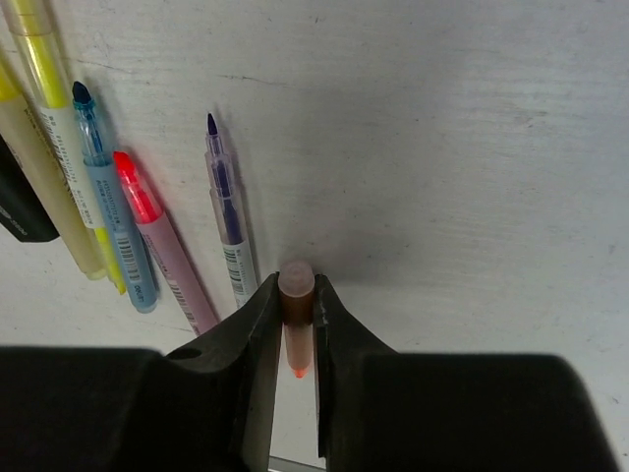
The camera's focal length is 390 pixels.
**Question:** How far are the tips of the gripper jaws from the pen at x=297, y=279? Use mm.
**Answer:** 19 millimeters

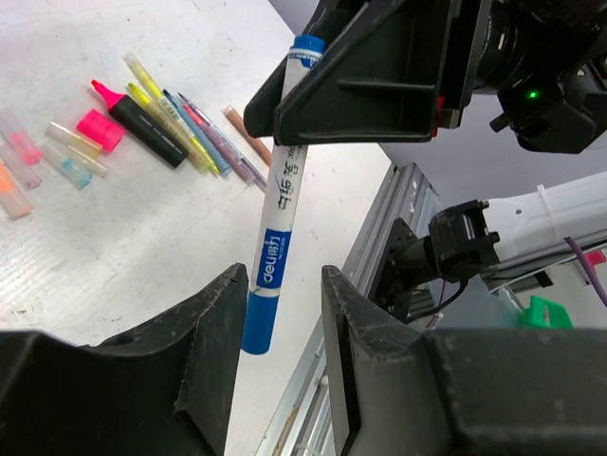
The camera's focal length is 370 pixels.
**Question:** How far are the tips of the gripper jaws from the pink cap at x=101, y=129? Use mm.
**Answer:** 240 millimeters

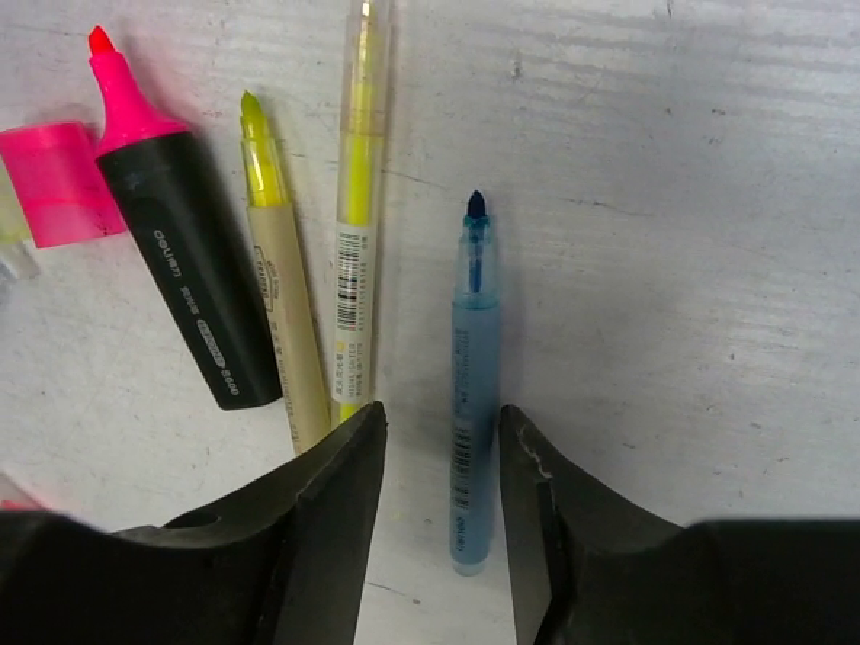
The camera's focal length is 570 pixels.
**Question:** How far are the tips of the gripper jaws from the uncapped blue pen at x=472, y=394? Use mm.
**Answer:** 12 millimeters

